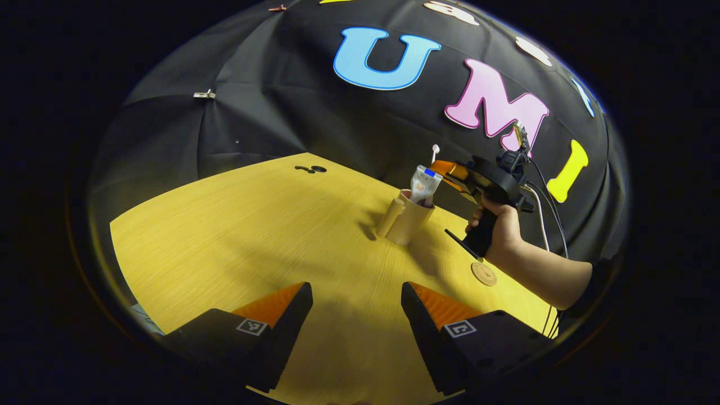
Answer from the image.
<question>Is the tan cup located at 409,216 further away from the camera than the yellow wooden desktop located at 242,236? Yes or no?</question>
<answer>yes</answer>
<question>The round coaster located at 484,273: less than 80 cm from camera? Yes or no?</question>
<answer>yes</answer>
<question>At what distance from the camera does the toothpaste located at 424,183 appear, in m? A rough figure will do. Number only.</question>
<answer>0.30</answer>
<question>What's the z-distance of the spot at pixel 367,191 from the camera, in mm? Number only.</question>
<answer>534</answer>
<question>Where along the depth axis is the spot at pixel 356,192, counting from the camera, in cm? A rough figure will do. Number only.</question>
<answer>51</answer>
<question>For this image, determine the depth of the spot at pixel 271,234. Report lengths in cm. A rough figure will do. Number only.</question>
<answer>26</answer>
